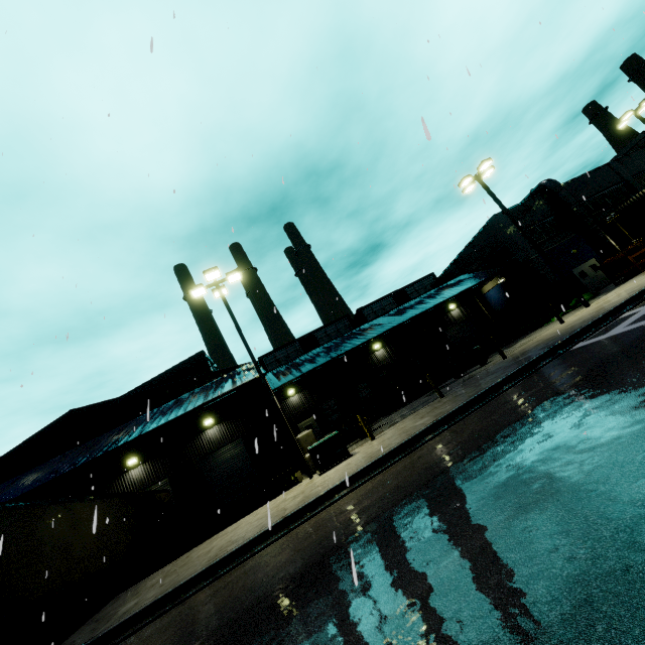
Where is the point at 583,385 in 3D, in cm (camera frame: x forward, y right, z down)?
(627, 506, 122)

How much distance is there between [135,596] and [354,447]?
998cm

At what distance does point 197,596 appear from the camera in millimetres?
7074

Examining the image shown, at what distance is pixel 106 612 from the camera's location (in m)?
9.63

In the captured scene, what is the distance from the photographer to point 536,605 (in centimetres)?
226

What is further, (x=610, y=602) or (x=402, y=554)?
(x=402, y=554)

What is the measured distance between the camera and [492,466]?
4.98 metres

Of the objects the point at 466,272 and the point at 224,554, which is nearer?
the point at 224,554

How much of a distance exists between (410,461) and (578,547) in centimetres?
577

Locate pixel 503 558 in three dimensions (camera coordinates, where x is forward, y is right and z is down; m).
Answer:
(2.88, 1.62, 2.11)

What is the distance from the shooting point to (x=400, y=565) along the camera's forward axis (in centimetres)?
371

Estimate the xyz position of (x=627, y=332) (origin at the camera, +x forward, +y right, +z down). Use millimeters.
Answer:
(8430, 7969, 250)

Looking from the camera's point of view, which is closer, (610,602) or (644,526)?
(610,602)

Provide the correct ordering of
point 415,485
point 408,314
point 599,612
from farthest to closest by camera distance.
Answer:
point 408,314 > point 415,485 > point 599,612

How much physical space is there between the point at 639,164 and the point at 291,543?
158 feet

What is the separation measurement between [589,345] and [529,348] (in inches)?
198

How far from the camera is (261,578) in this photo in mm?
5852

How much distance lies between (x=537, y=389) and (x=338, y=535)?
5822 millimetres

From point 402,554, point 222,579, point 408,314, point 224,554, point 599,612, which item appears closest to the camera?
point 599,612

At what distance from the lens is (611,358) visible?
6.97 m

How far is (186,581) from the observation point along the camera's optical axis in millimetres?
7660

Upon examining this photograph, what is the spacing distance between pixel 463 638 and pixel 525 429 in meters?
4.24

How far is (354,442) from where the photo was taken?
18.7 m
